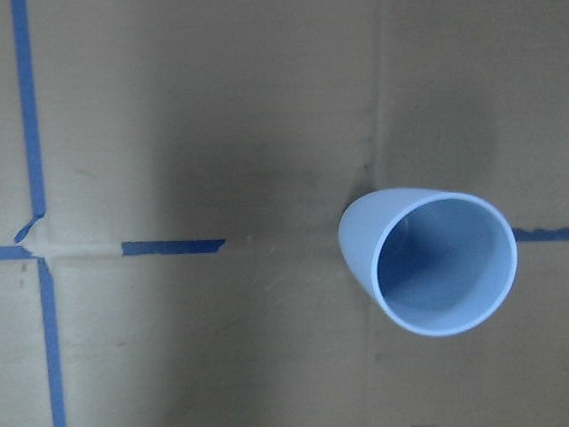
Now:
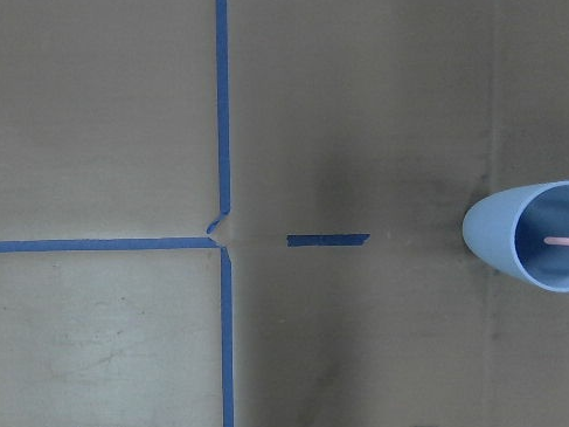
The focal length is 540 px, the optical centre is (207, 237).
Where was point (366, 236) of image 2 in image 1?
[220, 242]
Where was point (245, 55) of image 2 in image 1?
[51, 3]
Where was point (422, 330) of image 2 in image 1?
[290, 352]
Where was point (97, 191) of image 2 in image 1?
out of view
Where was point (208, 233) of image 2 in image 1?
[19, 241]
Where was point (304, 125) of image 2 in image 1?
[136, 100]
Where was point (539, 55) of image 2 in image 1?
[441, 5]
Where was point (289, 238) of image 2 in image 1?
[124, 245]
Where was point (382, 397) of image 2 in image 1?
out of view
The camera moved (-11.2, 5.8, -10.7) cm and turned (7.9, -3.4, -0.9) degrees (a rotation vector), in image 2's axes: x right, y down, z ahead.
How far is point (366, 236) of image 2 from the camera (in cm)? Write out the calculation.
Same point in image 1: (220, 242)
Lens distortion: small
With the camera's turn undone = (220, 242) rotated by (-7.9, 3.4, 0.9) degrees = (252, 318)
Parallax in x = 252 - 366 = -114 px
Pixels from centre = 252 - 207 = 45 px
Depth = (focal length × move right - pixels from centre × move ahead) / parallax = (540 × (-11.2) - 45 × (-10.7)) / (-114) = (-6048 - (-481.5)) / (-114) = -5566.5 / (-114) = 48.8 cm
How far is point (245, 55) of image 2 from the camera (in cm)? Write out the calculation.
Same point in image 1: (51, 3)
Lens distortion: small
With the camera's turn undone = (51, 3) rotated by (-7.9, 3.4, 0.9) degrees = (95, 88)
Parallax in x = 95 - 245 = -150 px
Pixels from centre = 95 - 207 = -112 px
Depth = (focal length × move right - pixels from centre × move ahead) / parallax = (540 × (-11.2) - (-112) × (-10.7)) / (-150) = (-6048 - 1198.4) / (-150) = -7246.4 / (-150) = 48.3 cm
